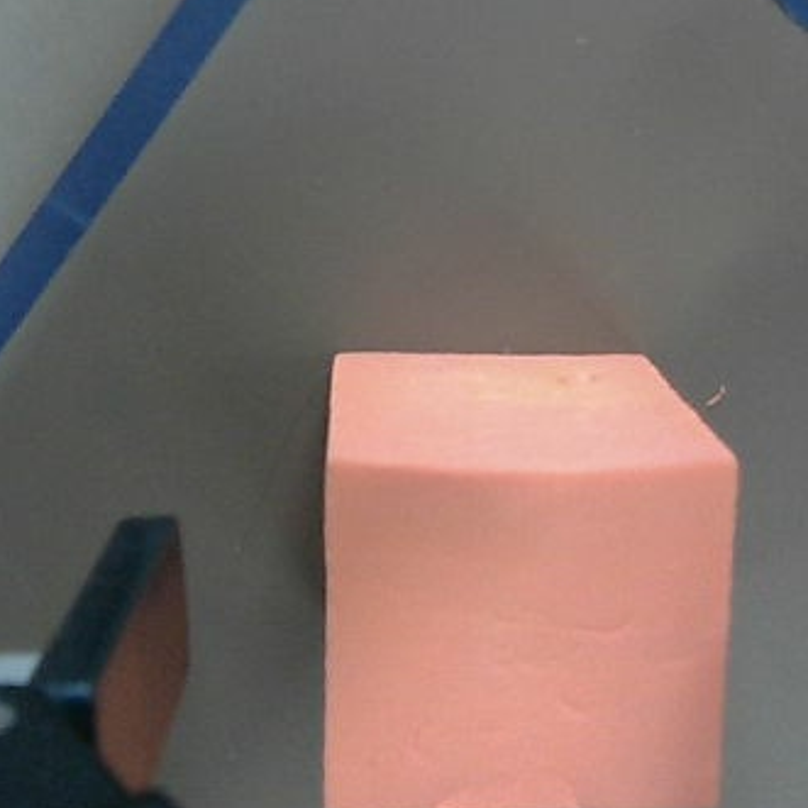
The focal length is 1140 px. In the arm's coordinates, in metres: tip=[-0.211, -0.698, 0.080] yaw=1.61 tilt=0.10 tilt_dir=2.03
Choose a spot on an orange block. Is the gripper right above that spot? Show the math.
Orange block: at (523, 616)
Going straight down, the gripper lands at: (508, 509)
Offset right in the picture: about 0.001 m
Offset up in the picture: about -0.017 m
Picture right, in the arm's axes = (cos(yaw), sin(yaw)) = (cos(1.61), sin(1.61)) = (-0.039, 0.999)
Picture up, in the arm's axes = (-sin(yaw), cos(yaw)) = (-0.999, -0.039)
Move = offset right * picture right + offset up * picture up = 0.001 * (-0.039, 0.999) + (-0.017) * (-0.999, -0.039) = (0.017, 0.002) m
Goal = tip + move = (-0.211, -0.698) + (0.017, 0.002) = (-0.194, -0.696) m
Length of the move = sqrt(0.017^2 + 0.002^2) = 0.017 m
Lined up (within 0.02 m)? 0.017 < 0.02, so yes
